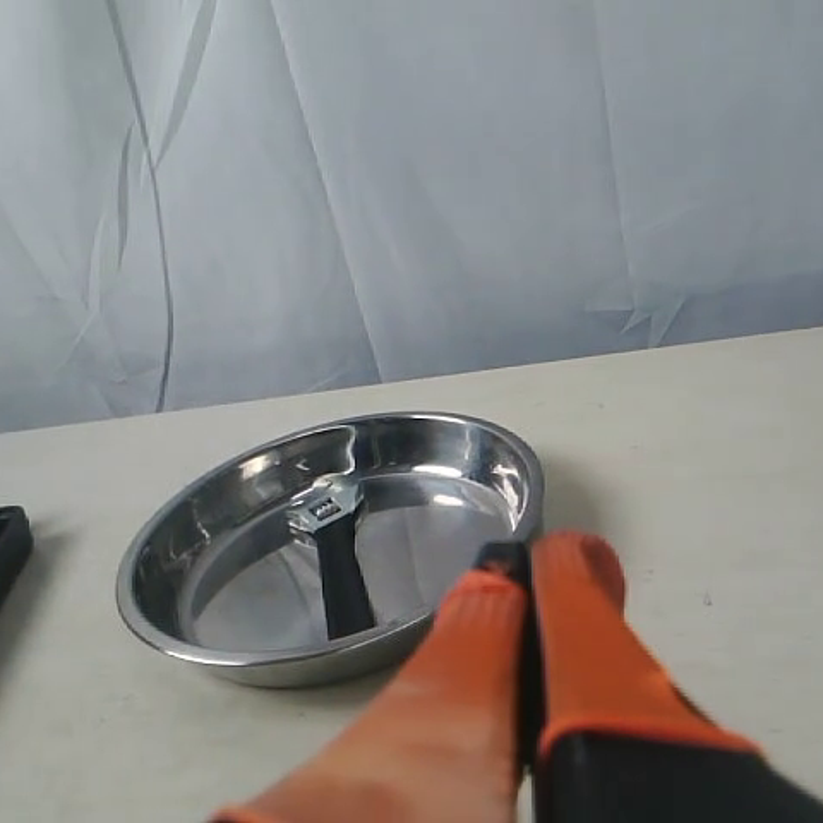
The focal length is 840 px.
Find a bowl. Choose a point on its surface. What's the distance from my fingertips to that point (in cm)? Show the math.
Where the fingertips would meet: at (530, 601), depth ≈ 12.0 cm
Bowl: at (177, 607), depth ≈ 46.1 cm
Forward = object depth - fingertip depth = 46.1 - 12.0 = 34.1 cm
Right of the fingertips ≈ -19.3 cm
Down from the fingertips ≈ 9.3 cm
Total distance = sqrt(forward^2 + right^2 + down^2) = sqrt(34.1^2 + (-19.3)^2 + 9.3^2) = 40.3 cm
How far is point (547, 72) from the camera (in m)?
0.67
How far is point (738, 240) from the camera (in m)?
0.73
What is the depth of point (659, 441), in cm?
55.3
